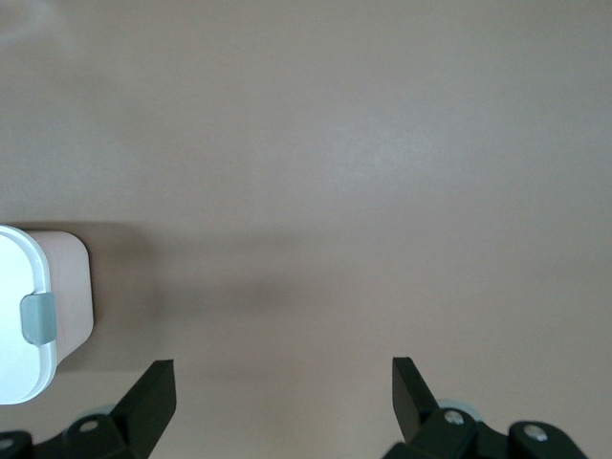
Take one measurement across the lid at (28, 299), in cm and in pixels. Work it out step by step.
Physical size ≈ 21.8 cm
Edges: (28, 235), (28, 399)
Size in pixels = 399 − 235 = 164 px
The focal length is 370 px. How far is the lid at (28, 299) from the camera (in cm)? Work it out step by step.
Depth = focal length × physical size / size in pixels = 370 × 21.8 / 164 = 49.2 cm
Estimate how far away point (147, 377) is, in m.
0.14
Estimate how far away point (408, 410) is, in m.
0.12
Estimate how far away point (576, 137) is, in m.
0.56
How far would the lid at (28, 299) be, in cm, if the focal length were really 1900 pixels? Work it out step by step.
Depth = focal length × physical size / size in pixels = 1900 × 21.8 / 164 = 252.6 cm
